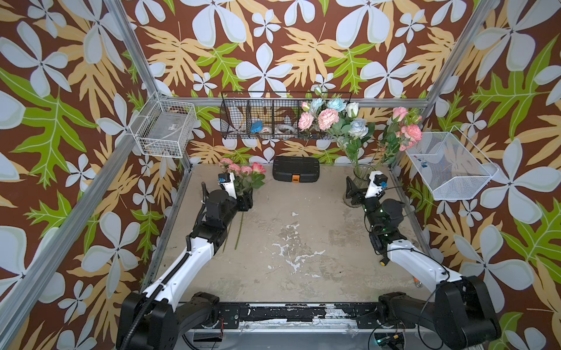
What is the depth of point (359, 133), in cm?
78.9
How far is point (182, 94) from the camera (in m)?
0.937
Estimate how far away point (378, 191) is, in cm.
67.7
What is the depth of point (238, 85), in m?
0.911
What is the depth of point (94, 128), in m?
0.631
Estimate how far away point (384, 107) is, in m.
0.990
